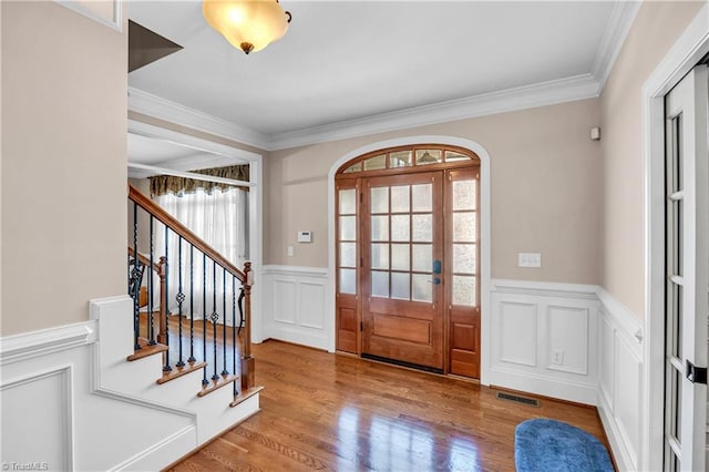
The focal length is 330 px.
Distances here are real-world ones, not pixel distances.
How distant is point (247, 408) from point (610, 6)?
3.58m

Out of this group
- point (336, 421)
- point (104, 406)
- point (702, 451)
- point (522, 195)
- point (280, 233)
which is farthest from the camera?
point (280, 233)

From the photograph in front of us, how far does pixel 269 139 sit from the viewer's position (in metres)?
4.41

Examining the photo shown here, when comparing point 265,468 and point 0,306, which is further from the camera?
point 265,468

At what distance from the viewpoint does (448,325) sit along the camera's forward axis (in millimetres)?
3350

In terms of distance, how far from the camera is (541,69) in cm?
260

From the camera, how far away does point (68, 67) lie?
5.14 ft

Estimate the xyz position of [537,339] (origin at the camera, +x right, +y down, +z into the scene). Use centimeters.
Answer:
(163, 92, 294)

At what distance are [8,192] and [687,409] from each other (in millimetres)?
2891

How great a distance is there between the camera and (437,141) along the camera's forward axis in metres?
3.38

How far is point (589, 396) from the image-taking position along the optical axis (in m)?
2.73

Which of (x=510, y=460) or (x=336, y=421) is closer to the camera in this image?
(x=510, y=460)

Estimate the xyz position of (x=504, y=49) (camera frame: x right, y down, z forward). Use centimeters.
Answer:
(106, -131, 232)

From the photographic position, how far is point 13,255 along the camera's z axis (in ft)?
4.60

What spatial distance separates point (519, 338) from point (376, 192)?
2.04 meters

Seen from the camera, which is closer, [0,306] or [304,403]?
[0,306]

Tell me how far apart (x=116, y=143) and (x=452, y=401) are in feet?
9.98

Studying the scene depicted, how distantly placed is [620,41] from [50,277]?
3.39 meters

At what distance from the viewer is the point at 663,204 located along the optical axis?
1.49 meters

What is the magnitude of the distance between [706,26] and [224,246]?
541 centimetres

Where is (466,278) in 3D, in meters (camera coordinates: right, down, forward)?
(1.11, 0.42, 3.26)

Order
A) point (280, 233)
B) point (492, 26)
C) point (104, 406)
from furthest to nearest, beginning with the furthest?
point (280, 233) → point (492, 26) → point (104, 406)

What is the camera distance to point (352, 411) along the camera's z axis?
266 centimetres
